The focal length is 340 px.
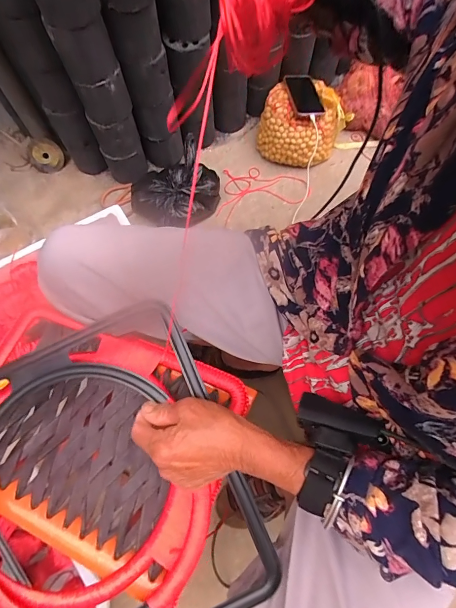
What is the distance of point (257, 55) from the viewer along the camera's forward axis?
1.134 feet

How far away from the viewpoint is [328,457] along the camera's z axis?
0.943 feet

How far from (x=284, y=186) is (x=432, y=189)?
78.5 cm

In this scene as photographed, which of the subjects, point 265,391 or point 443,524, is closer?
point 443,524

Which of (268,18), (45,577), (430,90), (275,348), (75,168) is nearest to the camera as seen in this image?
(430,90)

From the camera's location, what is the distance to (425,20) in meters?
0.300

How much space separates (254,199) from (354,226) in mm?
682

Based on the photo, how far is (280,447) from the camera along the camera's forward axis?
0.298 meters

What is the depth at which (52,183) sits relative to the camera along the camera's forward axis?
3.210 ft

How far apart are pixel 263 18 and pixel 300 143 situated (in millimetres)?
619

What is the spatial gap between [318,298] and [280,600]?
296mm

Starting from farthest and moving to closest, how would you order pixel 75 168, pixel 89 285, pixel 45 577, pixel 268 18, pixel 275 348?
1. pixel 75 168
2. pixel 45 577
3. pixel 275 348
4. pixel 89 285
5. pixel 268 18

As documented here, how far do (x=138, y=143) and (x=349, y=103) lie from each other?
595 mm

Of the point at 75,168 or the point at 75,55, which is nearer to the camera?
the point at 75,55

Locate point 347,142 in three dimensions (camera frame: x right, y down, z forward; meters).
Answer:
(0.355, -0.479, 1.016)

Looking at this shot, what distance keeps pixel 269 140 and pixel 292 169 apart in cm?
10.2

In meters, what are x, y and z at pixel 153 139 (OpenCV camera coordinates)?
(-0.191, -0.424, 0.879)

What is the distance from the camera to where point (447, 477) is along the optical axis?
0.272 metres

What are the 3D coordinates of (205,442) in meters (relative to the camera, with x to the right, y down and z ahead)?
(-0.020, 0.122, 0.300)

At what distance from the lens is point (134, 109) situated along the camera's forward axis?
2.617 feet

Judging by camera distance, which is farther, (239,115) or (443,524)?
(239,115)

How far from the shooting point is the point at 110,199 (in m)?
0.944

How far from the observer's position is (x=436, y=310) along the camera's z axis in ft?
0.764
